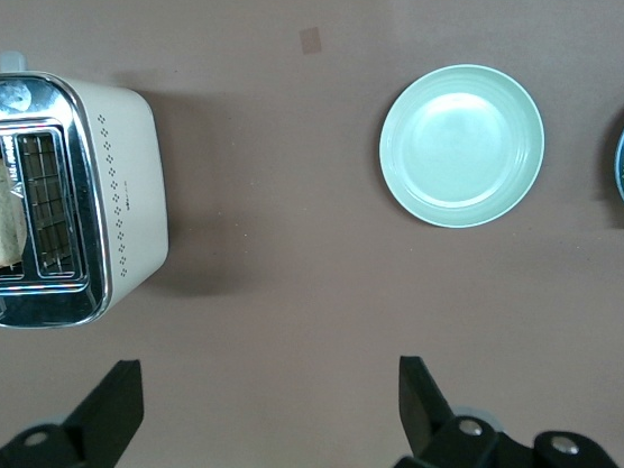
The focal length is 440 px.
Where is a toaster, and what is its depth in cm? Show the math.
Pixel: (74, 141)
Opposite edges: (36, 72), (72, 324)
Span in the image = sqrt((72 - 36)^2 + (324 - 72)^2) = 255 px
True span: about 24.2 cm
Distance = focal length * true span / span in the image = 440 * 24.2 / 255 = 41.8 cm
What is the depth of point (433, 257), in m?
0.581
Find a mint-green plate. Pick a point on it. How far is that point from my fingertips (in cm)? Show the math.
Where the fingertips would meet: at (273, 367), depth: about 16.4 cm
Mint-green plate: at (462, 134), depth: about 54.6 cm
Forward = object depth - fingertip depth = 54.6 - 16.4 = 38.2 cm
Right of the fingertips: about 21.4 cm
Down from the fingertips: about -15.0 cm
Total distance = sqrt(forward^2 + right^2 + down^2) = sqrt(38.2^2 + 21.4^2 + (-15.0)^2) = 46.3 cm
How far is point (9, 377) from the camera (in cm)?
65.3
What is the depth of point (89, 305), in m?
0.425
